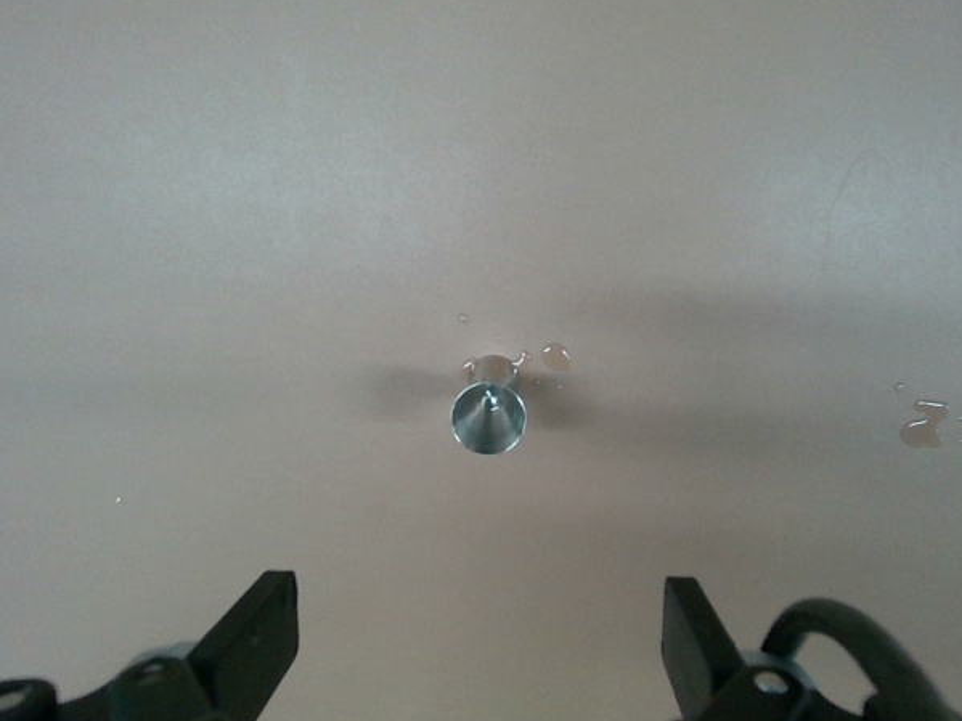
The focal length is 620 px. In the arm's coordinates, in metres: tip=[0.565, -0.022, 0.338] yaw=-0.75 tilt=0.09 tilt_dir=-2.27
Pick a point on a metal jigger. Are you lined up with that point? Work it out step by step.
Metal jigger: at (490, 416)
Going straight down, the gripper lands at: (501, 401)
Gap right in the picture ≈ -0.007 m
Gap up in the picture ≈ -0.011 m
Picture right, in the arm's axes = (cos(yaw), sin(yaw)) = (cos(-0.75), sin(-0.75)) = (0.732, -0.682)
Picture up, in the arm's axes = (-sin(yaw), cos(yaw)) = (0.682, 0.732)
Move = gap right · picture right + gap up · picture up = -0.007 · (0.732, -0.682) + (-0.011) · (0.682, 0.732) = (-0.013, -0.003) m
New position = tip + move = (0.565, -0.022) + (-0.013, -0.003) = (0.552, -0.025) m
Length of the move = √((-0.013)² + (-0.003)²) = 0.013 m
Lined up (within 0.02 m)? 0.013 < 0.02, so yes
